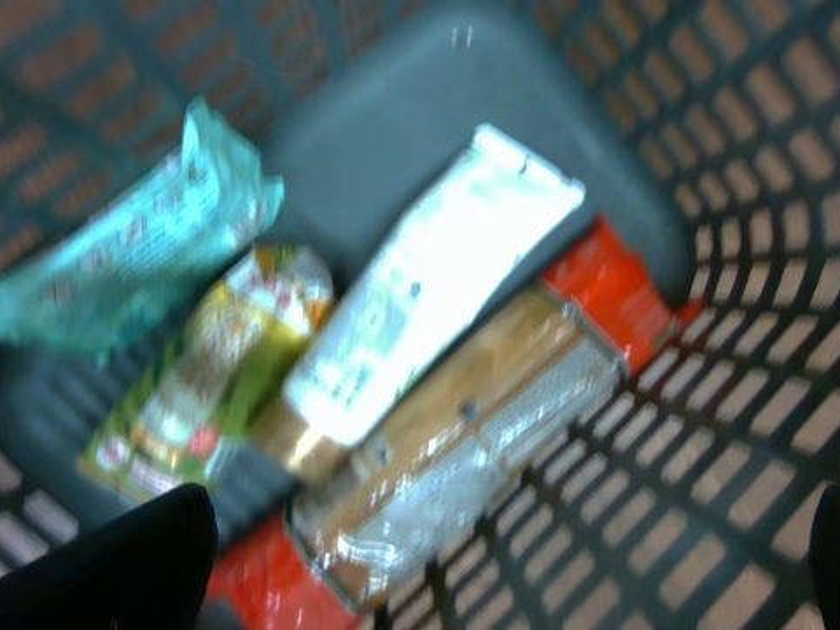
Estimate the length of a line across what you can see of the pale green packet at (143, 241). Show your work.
Real size ≈ 12.9 cm
Edges: (28, 344), (252, 145)
Size in pixels = √((252 - 28)² + (344 - 145)²) = 300 px
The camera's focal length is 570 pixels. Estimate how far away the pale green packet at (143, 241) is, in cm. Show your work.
Distance = focal length · real size / size in pixels = 570 · 12.9 / 300 = 24.5 cm
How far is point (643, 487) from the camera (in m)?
0.234
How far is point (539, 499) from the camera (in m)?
0.273
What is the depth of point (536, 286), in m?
0.325
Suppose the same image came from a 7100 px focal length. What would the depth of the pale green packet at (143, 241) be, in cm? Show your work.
Distance = focal length · real size / size in pixels = 7100 · 12.9 / 300 = 305.3 cm
